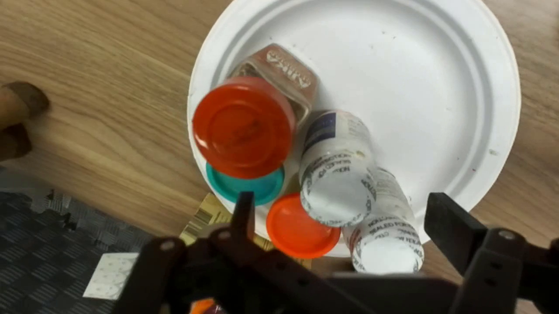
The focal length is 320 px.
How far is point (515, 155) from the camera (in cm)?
22.6
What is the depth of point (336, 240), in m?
0.21
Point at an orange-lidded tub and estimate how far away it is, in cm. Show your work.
Location: (301, 231)
Edges: (271, 207), (326, 253)
Size in pixels = √((326 − 271)² + (253 − 207)²) = 72 px
Real size ≈ 5.0 cm
Distance = focal length × real size / size in pixels = 320 × 5.0 / 72 = 22.2 cm
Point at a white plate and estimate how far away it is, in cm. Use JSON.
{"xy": [432, 87], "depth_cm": 21.4}
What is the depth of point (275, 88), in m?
0.14
